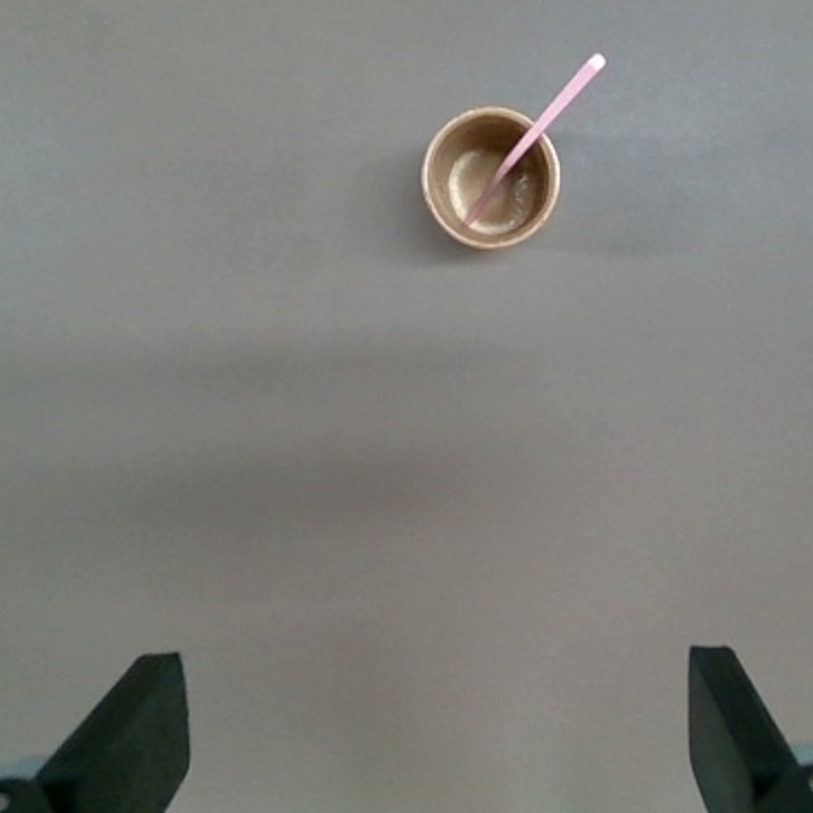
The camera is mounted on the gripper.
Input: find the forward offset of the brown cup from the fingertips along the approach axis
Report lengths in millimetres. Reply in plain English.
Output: About 404 millimeters, forward only.
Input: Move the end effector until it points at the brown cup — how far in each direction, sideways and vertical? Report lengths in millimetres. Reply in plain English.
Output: Move 3 millimeters right and 151 millimeters up.
